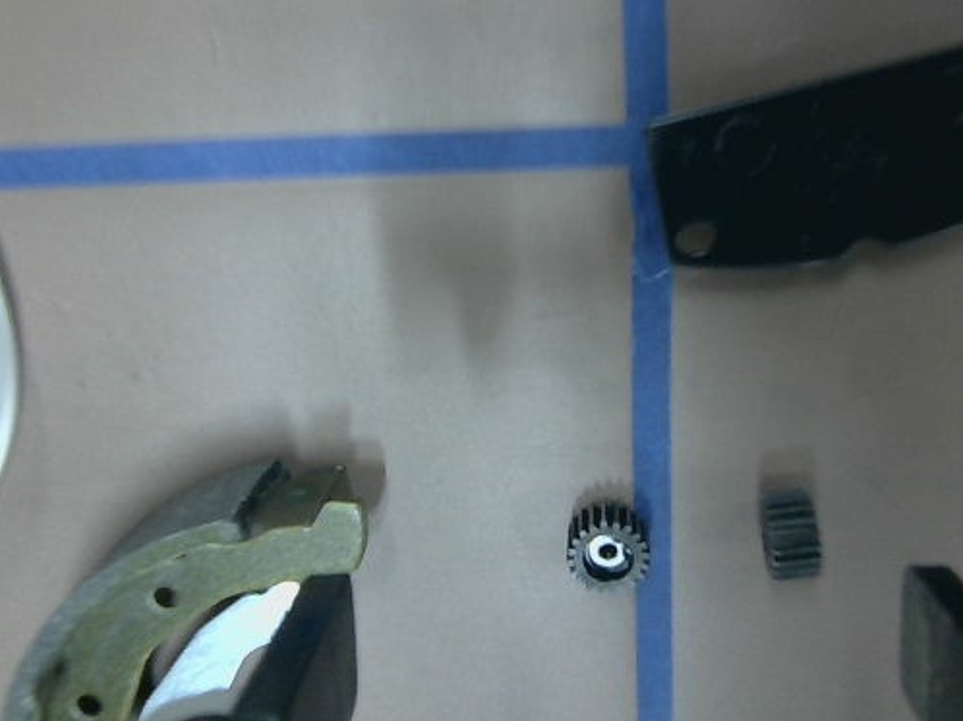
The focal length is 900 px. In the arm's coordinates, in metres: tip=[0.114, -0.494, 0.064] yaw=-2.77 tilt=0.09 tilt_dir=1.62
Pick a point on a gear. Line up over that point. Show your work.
Gear: at (610, 547)
Where the gripper would land: (610, 434)
Error right in the picture ≈ 0.000 m
Error up in the picture ≈ -0.031 m
Picture right, in the arm's axes = (cos(yaw), sin(yaw)) = (cos(-2.77), sin(-2.77)) = (-0.932, -0.363)
Picture up, in the arm's axes = (-sin(yaw), cos(yaw)) = (0.363, -0.932)
Move = error right * picture right + error up * picture up = 0.000 * (-0.932, -0.363) + (-0.031) * (0.363, -0.932) = (-0.011, 0.029) m
Goal = tip + move = (0.114, -0.494) + (-0.011, 0.029) = (0.103, -0.465) m
Distance to move = sqrt((-0.011)^2 + 0.029^2) = 0.031 m
Lined up already (within 0.02 m)? 0.031 >= 0.02, so no
